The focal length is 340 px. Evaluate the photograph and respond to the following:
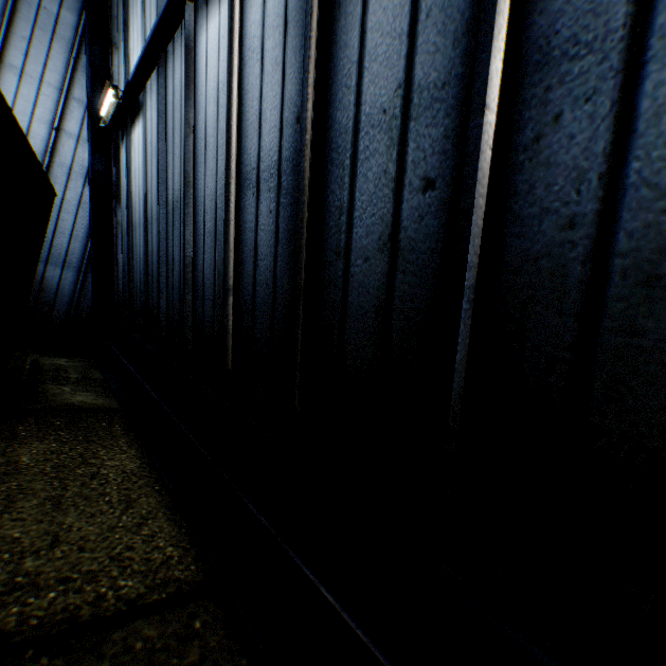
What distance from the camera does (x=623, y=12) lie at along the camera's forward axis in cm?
124

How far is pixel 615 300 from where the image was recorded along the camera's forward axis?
1298mm

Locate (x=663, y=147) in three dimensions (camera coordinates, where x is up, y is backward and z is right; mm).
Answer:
(649, -1180, 1154)

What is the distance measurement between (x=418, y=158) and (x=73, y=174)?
10958 millimetres

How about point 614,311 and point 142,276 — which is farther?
point 142,276

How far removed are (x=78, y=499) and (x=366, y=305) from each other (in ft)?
11.4

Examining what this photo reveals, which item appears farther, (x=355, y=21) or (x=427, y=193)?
(x=355, y=21)

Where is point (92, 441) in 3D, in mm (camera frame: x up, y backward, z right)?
(-1467, -4639, -3284)

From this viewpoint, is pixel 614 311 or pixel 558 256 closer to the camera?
pixel 614 311

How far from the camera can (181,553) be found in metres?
2.99

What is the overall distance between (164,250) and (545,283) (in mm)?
6081

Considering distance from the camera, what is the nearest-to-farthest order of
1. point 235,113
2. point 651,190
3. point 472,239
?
point 651,190, point 472,239, point 235,113

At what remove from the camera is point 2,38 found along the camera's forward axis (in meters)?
7.98

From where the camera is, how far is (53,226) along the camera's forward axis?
907 centimetres

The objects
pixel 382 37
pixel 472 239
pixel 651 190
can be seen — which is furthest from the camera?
pixel 382 37

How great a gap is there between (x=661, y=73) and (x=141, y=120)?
8505 millimetres

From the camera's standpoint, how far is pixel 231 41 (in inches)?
137

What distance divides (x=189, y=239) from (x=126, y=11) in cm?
677

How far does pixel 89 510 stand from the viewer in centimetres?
324

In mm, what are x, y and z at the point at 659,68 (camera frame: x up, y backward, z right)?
(927, -1179, 1140)

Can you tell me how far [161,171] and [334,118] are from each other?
15.0 ft

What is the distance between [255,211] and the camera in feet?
11.3

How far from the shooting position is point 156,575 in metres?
2.69
